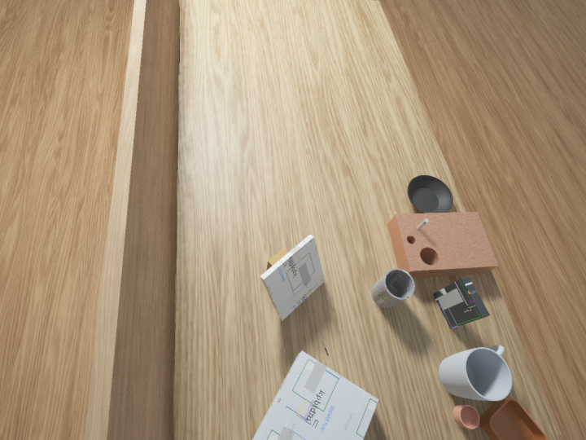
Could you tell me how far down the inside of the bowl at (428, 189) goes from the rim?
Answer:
2.4 centimetres
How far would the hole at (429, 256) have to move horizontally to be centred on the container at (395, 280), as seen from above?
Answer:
11.0 centimetres
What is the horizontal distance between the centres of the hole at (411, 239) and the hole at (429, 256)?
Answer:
4.8 centimetres
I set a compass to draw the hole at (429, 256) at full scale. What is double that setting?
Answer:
3.9 centimetres
